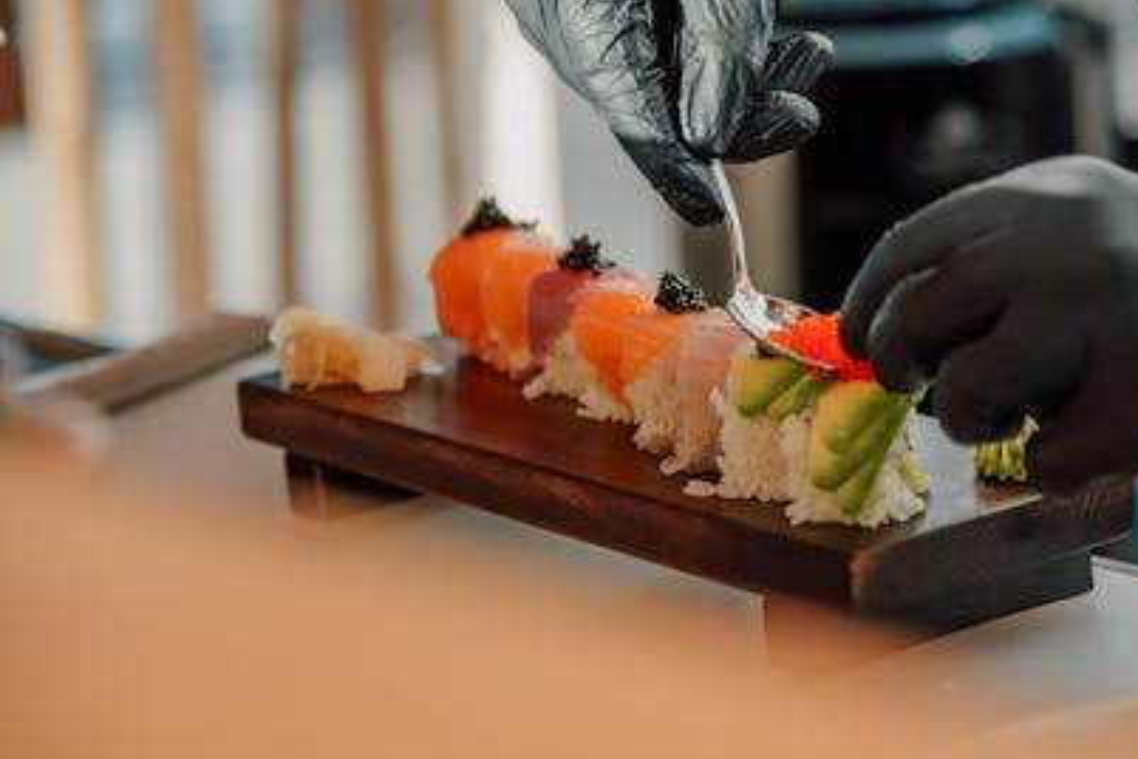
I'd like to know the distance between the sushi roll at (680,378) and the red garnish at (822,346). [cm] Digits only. 7.6
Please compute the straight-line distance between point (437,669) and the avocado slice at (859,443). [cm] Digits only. 25.8
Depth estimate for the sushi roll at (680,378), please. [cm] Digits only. 104.8
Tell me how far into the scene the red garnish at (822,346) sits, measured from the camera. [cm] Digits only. 98.8
